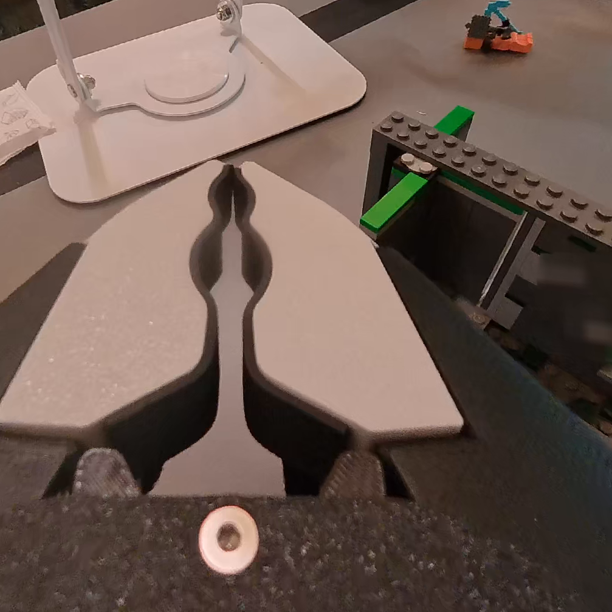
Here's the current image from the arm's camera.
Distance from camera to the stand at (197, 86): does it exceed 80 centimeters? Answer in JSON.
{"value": false}

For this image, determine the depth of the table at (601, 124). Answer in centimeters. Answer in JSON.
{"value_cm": 31.3}

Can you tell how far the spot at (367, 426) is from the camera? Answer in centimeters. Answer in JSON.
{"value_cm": 7.0}

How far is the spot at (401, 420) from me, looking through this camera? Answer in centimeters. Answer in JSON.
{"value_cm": 7.2}

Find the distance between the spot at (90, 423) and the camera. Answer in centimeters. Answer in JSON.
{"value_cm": 6.4}

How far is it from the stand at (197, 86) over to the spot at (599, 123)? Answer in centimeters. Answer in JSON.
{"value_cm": 25.8}

